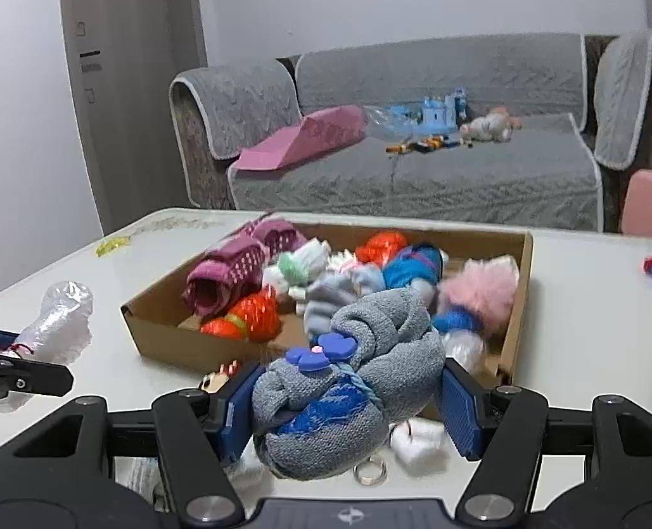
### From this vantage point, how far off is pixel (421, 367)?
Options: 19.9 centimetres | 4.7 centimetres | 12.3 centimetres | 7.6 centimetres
12.3 centimetres

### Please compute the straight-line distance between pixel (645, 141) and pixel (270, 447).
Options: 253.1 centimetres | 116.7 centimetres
116.7 centimetres

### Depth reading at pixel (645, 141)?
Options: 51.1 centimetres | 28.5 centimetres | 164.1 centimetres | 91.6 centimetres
91.6 centimetres

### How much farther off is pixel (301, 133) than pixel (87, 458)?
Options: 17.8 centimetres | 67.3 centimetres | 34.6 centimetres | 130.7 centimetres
130.7 centimetres

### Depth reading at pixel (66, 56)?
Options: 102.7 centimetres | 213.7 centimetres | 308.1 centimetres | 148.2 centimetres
148.2 centimetres

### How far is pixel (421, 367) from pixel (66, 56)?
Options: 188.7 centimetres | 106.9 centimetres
188.7 centimetres

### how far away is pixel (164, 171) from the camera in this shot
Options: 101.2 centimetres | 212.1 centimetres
212.1 centimetres

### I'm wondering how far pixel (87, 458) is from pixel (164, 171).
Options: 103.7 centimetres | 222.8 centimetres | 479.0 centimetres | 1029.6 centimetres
222.8 centimetres

